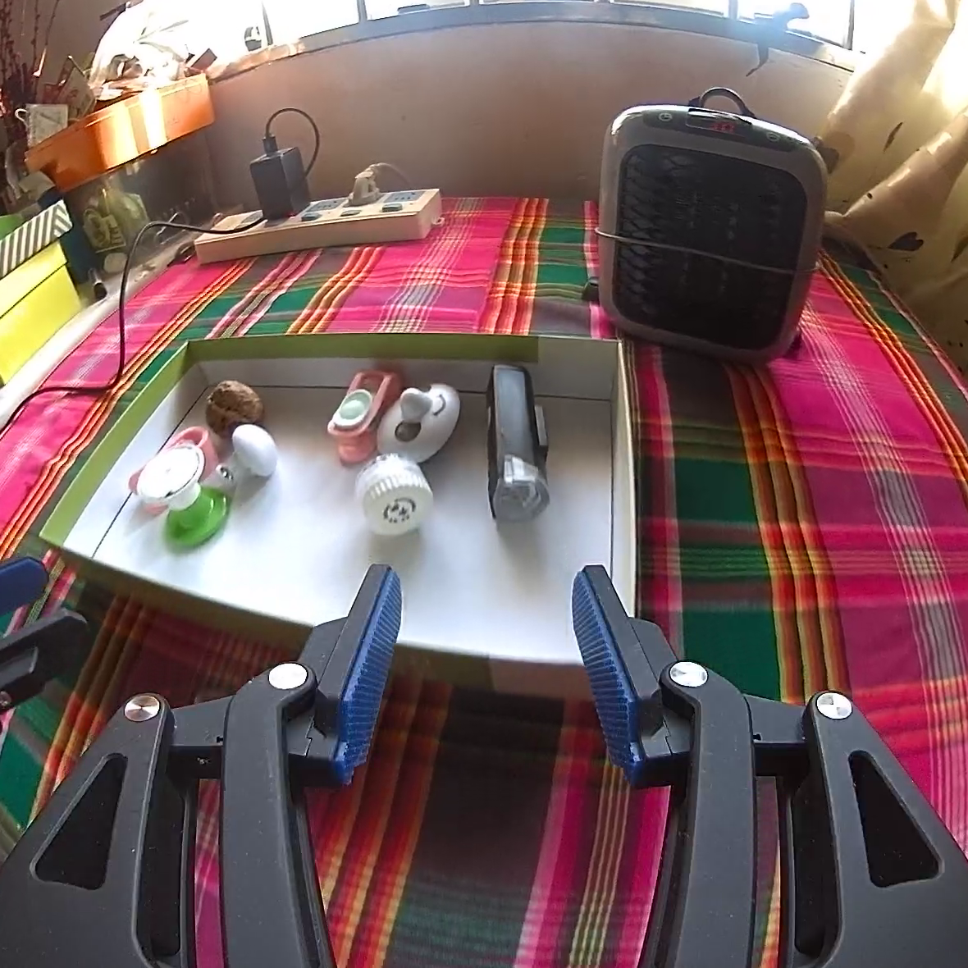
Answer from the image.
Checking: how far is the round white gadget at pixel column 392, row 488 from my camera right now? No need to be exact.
7 in.
